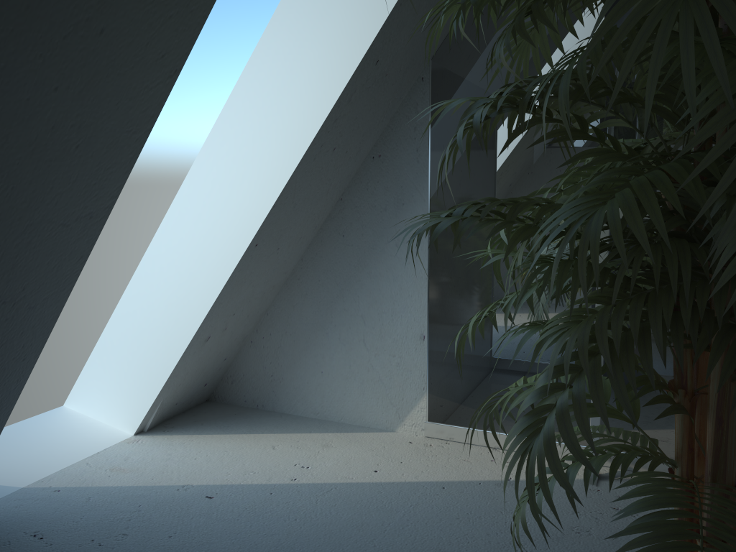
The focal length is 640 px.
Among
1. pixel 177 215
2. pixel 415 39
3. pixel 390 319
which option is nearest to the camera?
pixel 415 39

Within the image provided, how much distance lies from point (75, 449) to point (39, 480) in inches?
8.5

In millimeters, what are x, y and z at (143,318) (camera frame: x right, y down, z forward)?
(-816, 153, 2315)

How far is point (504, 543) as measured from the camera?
5.49 ft

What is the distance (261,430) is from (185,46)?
1589 mm

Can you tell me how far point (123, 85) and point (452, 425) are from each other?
1.64 meters

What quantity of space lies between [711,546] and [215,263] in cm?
166

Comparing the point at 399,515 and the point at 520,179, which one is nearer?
the point at 399,515

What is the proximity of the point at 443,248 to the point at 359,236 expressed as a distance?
332 mm

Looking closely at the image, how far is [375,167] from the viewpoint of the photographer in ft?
7.67

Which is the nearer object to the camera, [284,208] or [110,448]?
[284,208]

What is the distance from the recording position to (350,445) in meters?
2.31

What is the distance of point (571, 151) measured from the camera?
2.05 metres

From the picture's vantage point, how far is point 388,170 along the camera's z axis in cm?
232

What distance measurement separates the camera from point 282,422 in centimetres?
254

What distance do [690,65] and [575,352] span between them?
14.5 inches

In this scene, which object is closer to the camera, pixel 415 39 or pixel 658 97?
pixel 658 97

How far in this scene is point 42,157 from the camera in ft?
3.84

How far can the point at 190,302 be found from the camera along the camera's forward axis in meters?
2.22

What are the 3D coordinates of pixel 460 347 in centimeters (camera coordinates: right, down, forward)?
(16, 13, 114)

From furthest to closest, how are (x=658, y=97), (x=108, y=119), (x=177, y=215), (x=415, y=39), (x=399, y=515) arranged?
1. (x=177, y=215)
2. (x=415, y=39)
3. (x=399, y=515)
4. (x=108, y=119)
5. (x=658, y=97)

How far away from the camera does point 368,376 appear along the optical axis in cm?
246

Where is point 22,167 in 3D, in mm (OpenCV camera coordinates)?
(-623, -195, 1150)
